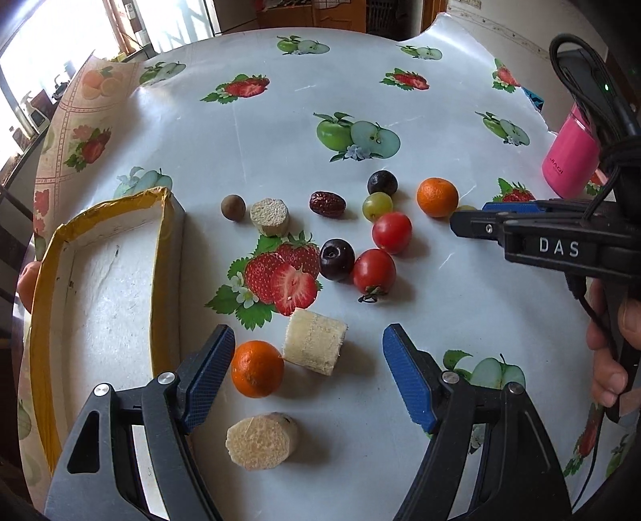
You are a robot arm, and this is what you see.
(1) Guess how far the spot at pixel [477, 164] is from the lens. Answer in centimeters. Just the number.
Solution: 21.5
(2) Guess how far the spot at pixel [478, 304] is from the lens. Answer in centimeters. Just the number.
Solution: 15.3
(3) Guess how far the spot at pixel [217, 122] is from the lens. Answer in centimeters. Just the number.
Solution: 24.3
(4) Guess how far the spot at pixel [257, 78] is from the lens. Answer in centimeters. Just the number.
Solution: 27.4
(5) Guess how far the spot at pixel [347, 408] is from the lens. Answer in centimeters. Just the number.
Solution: 13.6
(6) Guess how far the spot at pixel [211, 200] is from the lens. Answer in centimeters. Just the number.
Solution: 21.9
